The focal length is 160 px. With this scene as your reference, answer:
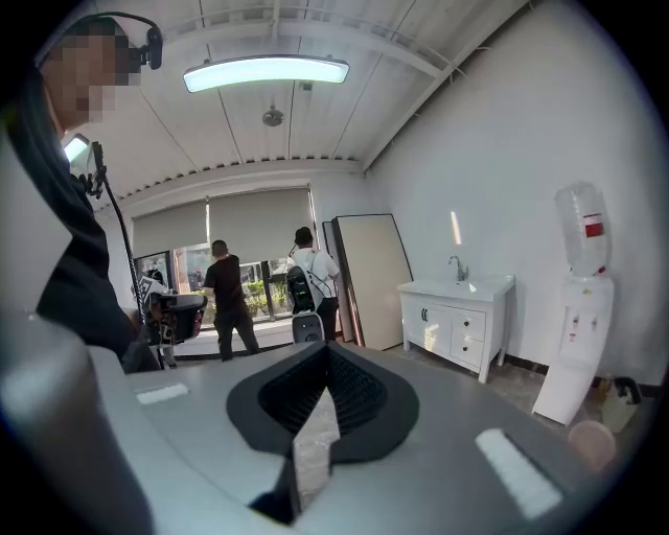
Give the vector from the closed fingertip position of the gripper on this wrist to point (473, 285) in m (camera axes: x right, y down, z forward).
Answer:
(1.292, 0.137, 1.025)

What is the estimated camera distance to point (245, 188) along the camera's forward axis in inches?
91.44

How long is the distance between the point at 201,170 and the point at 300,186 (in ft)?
5.650

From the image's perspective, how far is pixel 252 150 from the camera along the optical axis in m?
1.900

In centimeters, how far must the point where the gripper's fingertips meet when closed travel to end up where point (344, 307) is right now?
221.9

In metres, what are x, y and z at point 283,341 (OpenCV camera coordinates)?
(-0.697, 1.162, 2.214)

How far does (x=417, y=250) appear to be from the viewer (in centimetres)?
196.5

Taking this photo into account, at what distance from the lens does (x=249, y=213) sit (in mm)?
2408

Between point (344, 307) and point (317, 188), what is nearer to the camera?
point (344, 307)

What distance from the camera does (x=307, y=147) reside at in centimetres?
211.4

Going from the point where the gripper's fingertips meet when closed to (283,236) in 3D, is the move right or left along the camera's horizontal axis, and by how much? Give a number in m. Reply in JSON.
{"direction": "left", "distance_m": 0.750}

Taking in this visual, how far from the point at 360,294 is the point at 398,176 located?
1765 millimetres

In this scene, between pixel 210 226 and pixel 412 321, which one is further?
pixel 210 226

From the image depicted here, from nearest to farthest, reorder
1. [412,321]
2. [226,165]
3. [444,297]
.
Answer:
[444,297] < [412,321] < [226,165]

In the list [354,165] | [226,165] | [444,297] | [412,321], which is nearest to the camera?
[444,297]

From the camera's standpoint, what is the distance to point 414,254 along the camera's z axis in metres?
2.024

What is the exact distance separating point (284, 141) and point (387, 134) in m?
1.451

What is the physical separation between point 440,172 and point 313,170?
193.2cm

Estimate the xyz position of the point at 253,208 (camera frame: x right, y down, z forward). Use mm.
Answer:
(-1281, -944, 2430)

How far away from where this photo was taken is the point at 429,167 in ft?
4.932

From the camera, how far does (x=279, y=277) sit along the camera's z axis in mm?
2493

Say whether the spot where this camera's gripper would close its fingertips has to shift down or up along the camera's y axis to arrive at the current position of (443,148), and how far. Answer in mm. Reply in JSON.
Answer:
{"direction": "up", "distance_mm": 1290}

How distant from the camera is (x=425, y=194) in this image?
5.420 ft

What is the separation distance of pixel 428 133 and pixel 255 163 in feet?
8.145

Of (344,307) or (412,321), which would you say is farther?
(344,307)

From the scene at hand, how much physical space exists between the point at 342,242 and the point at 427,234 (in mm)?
1083

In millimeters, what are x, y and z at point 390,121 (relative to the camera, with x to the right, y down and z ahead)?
(814, -1924, 1621)
